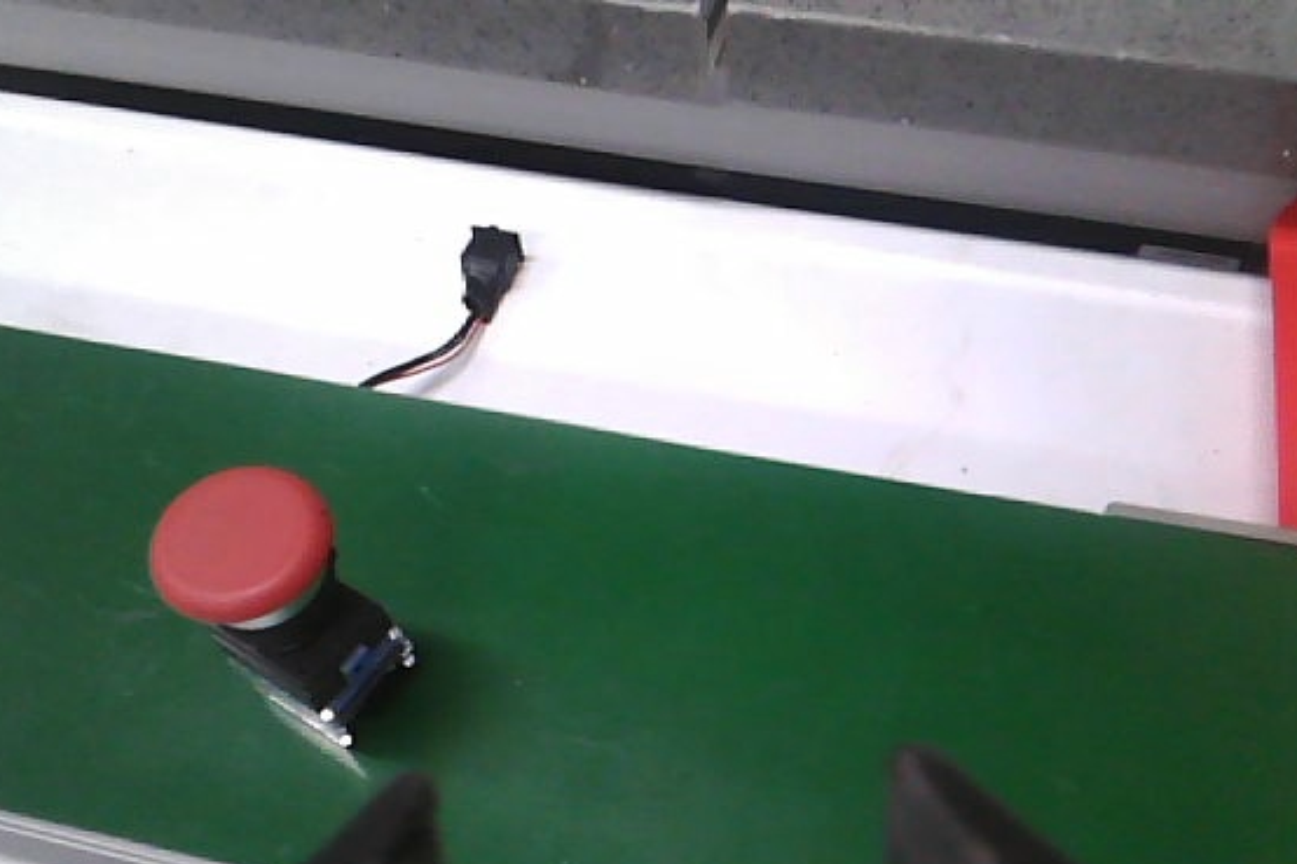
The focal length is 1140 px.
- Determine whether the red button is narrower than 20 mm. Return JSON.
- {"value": false}
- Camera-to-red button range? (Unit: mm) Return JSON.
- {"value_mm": 236}
